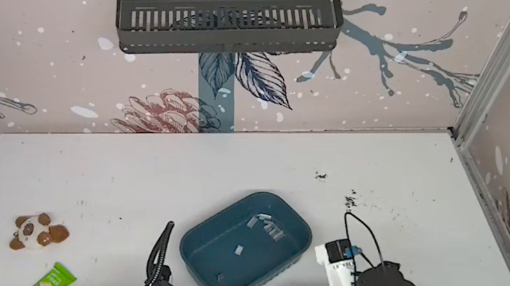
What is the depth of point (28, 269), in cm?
101.3
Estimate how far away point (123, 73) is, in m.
1.148
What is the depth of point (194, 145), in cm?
126.5
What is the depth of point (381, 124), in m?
1.261
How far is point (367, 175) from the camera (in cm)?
115.6
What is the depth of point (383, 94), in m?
1.204
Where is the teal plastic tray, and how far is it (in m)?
(251, 241), 1.041 m
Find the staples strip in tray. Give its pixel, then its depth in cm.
(266, 221), 106.3 cm
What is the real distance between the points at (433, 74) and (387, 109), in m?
0.129
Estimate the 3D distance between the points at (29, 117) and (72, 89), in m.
0.145
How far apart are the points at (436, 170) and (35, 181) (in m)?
0.924
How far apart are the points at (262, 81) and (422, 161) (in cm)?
41.6
